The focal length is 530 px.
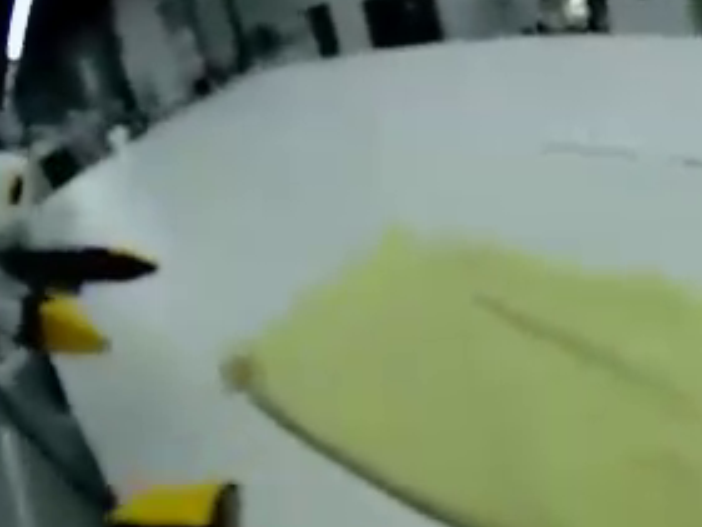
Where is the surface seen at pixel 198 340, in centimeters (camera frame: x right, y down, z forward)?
(-14.7, 7.1, 47.8)

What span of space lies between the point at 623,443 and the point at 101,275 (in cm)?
36.6

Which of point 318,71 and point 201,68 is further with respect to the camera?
point 201,68

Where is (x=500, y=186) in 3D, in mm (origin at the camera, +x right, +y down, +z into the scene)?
(155, -81, 526)

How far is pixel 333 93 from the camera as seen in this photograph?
3.883 ft

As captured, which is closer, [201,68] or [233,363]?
[233,363]

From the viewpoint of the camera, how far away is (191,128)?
1.43 m

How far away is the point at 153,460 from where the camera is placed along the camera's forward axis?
365mm

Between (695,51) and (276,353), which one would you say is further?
(695,51)

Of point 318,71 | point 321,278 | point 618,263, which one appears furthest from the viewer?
point 318,71

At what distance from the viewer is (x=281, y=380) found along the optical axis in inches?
15.27

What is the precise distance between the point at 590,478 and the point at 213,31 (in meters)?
5.76

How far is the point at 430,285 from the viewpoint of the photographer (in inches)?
16.38

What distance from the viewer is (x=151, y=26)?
4.77m

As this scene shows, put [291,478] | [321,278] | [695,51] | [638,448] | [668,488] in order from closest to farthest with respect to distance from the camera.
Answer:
[668,488] → [638,448] → [291,478] → [321,278] → [695,51]

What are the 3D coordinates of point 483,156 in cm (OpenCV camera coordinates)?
(15.6, -12.9, 60.7)

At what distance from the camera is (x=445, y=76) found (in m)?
1.01

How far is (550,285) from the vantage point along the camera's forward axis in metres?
0.36

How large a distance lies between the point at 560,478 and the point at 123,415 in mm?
366

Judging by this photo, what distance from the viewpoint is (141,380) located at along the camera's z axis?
1.509ft

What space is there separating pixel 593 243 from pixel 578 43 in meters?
0.80

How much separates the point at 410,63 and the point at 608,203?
901 mm

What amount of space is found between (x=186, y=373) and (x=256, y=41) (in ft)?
17.85
